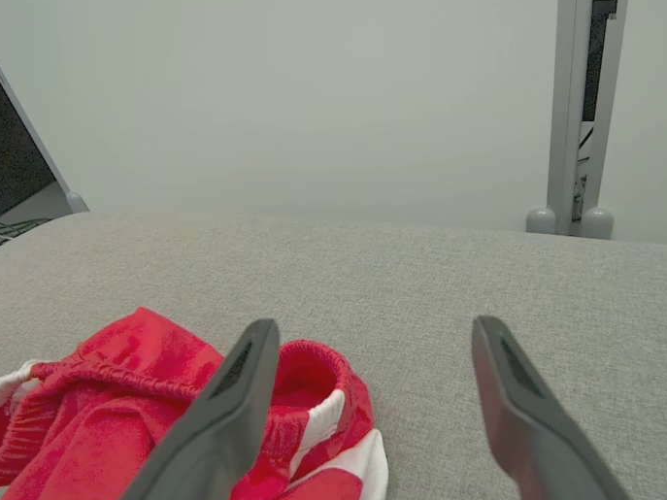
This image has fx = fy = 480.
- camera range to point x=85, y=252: 505mm.
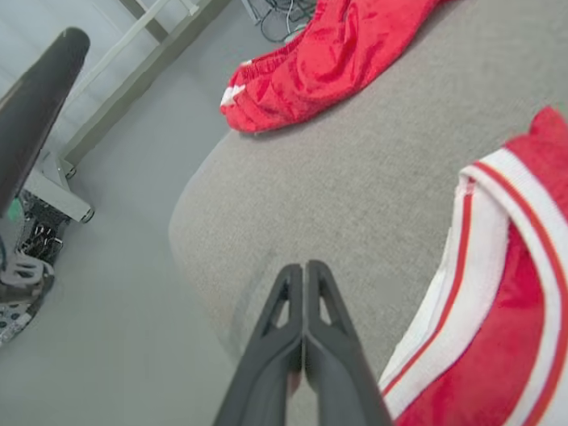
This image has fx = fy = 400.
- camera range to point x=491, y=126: 226mm.
